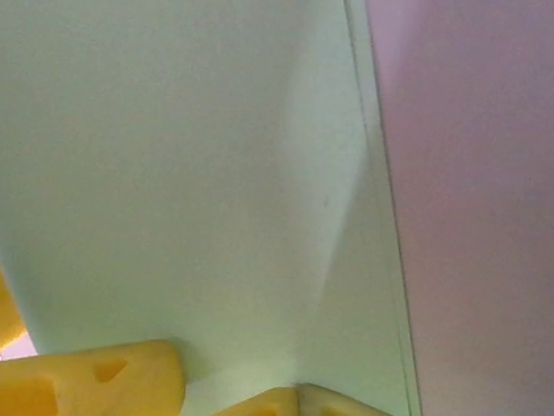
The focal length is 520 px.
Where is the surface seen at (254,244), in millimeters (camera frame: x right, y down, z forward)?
(-3, 6, 78)

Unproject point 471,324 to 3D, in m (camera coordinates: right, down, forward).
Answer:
(0.023, 0.014, 0.060)

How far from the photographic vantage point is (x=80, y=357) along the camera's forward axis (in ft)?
0.27

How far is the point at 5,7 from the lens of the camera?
3.22 inches

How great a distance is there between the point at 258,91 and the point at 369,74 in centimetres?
1.6

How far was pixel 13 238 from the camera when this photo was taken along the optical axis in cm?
10.5

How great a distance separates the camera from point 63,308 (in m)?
0.11

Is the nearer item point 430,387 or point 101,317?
point 430,387

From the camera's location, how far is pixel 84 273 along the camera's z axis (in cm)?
10.1

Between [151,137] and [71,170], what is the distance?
20 mm

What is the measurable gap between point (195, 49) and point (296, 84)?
1.6cm

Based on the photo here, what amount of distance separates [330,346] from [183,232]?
3.0 centimetres

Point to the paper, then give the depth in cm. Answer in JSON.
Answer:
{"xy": [165, 150], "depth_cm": 8.0}

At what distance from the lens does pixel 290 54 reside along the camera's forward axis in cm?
6.2

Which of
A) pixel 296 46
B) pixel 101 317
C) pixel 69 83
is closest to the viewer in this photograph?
pixel 296 46

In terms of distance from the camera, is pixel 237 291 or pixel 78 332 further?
pixel 78 332

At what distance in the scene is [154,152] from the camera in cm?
8.1

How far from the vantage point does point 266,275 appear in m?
0.08
